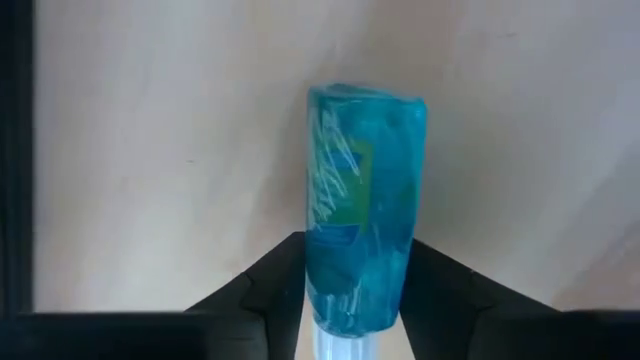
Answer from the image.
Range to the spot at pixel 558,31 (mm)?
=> 76 mm
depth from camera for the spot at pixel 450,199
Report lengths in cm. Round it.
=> 9 cm
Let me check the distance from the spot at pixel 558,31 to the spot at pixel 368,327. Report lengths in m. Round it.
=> 0.09 m
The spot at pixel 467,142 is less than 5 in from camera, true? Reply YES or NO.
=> YES
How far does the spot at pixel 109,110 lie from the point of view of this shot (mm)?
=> 104 mm
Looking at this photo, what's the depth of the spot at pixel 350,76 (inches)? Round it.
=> 3 in
